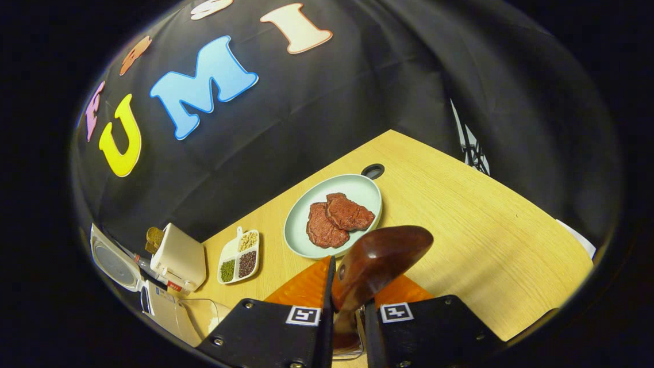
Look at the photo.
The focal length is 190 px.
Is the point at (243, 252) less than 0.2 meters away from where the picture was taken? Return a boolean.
false
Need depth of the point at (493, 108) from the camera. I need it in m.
0.32 meters.
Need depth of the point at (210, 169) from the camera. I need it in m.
About 0.55 meters from the camera.
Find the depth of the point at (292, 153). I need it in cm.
59 centimeters, roughly.
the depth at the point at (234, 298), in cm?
Somewhere near 28 centimeters.
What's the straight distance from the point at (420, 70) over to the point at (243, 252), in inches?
Roughly 31 inches in a straight line.
